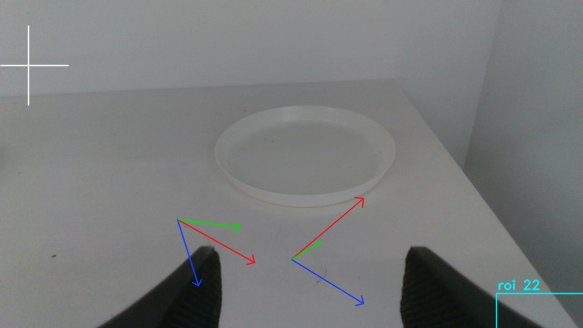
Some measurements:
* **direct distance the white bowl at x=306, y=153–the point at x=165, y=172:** 5.9 in
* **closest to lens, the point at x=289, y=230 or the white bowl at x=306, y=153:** the point at x=289, y=230
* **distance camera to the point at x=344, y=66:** 24.2 in
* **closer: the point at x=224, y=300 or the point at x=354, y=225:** the point at x=224, y=300
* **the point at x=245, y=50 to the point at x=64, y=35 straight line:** 9.8 in
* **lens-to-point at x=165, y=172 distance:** 16.9 in
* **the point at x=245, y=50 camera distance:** 23.4 in
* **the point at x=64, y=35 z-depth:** 22.5 in
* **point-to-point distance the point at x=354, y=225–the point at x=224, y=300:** 4.9 in
